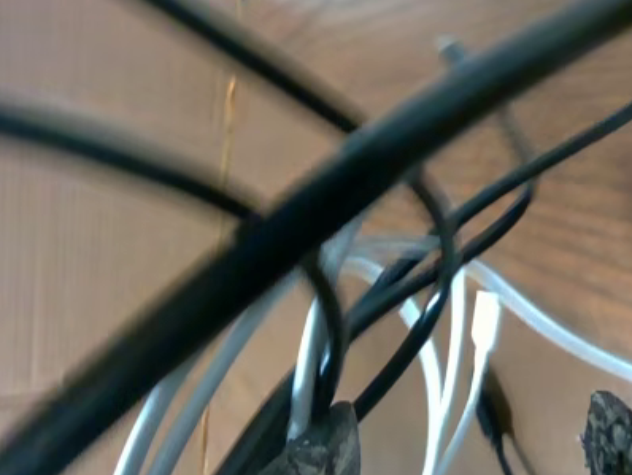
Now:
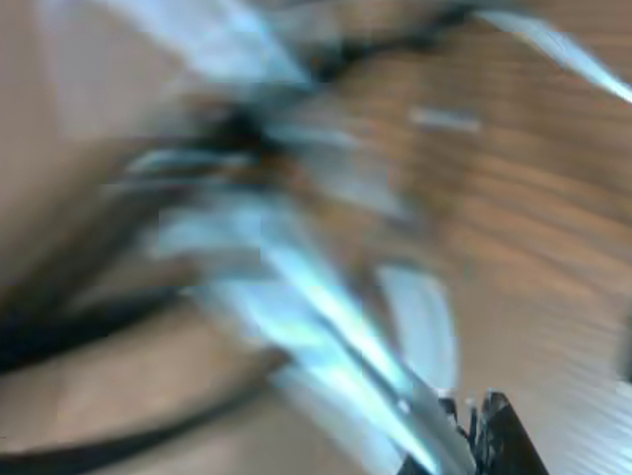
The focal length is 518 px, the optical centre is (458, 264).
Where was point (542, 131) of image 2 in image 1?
[608, 184]
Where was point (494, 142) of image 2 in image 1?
[564, 198]
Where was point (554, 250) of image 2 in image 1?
out of view
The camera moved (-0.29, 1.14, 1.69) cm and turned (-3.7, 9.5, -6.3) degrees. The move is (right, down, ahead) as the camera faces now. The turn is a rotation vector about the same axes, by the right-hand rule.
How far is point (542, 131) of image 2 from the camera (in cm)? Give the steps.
Match in image 1: (608, 184)
Lens distortion: small
With the camera's turn undone = (608, 184) rotated by (3.7, -9.5, 6.3) degrees = (529, 165)
Disparity in y = 165 - 131 = 34 px
Pixels from centre = 165 - 264 = -99 px
Depth = (focal length · move down - pixels from centre · move ahead) / disparity = (518 · 1.14 - (-99) · 1.69) / 34 = (590.52 - (-167.31)) / 34 = 757.83 / 34 = 22.3 cm
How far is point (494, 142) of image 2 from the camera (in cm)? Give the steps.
Match in image 1: (564, 198)
Lens distortion: small
With the camera's turn undone = (564, 198) rotated by (3.7, -9.5, 6.3) degrees = (486, 173)
Disparity in y = 173 - 142 = 31 px
Pixels from centre = 173 - 264 = -91 px
Depth = (focal length · move down - pixels from centre · move ahead) / disparity = (518 · 1.14 - (-91) · 1.69) / 31 = (590.52 - (-153.79)) / 31 = 744.31 / 31 = 24.0 cm
